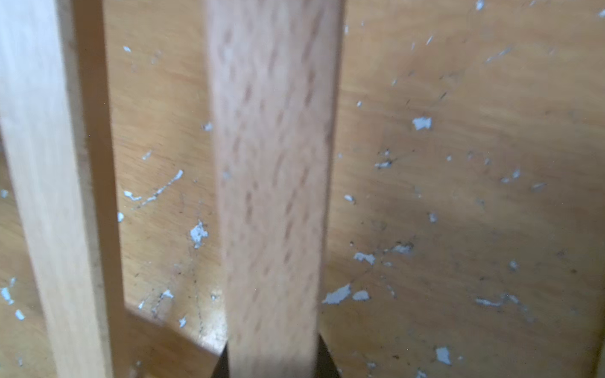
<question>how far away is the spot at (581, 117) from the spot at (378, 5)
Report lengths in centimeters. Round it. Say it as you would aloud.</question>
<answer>Ten centimetres.</answer>
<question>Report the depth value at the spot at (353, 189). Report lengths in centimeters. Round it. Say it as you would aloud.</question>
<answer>Fourteen centimetres.</answer>
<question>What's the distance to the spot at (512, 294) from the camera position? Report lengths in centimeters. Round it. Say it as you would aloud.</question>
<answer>Thirteen centimetres.</answer>
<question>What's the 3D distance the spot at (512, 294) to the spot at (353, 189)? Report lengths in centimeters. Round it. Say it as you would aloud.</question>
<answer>Seven centimetres.</answer>
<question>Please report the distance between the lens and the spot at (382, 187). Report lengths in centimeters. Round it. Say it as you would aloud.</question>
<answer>Fourteen centimetres.</answer>
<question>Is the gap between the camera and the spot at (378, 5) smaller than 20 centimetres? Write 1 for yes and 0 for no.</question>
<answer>1</answer>
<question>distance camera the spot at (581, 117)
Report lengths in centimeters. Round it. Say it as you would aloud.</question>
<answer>Thirteen centimetres.</answer>
